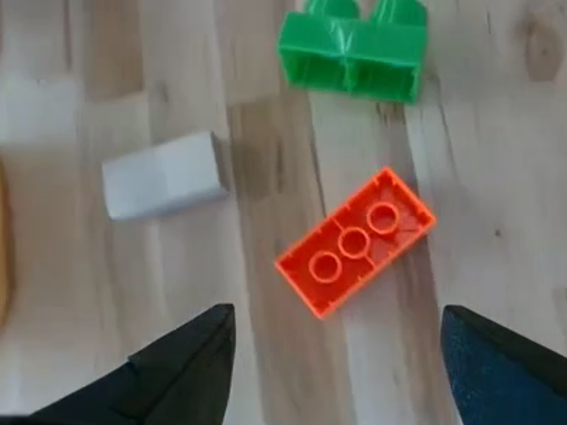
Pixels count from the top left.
If the image were rotated by four quarter turns, would the white block located at <161, 179> sit on the right or left?
(A) left
(B) right
Answer: (A)
Poking the white block located at <161, 179> so it drifts away from the red-orange block located at <381, 221>: left or right side, as the camera sees it?
(A) right
(B) left
Answer: (A)
In an upside-down mirrored copy of this picture, flipped only top to bottom, which half holds the red-orange block located at <381, 221>: left or right?
(A) left
(B) right
Answer: (B)
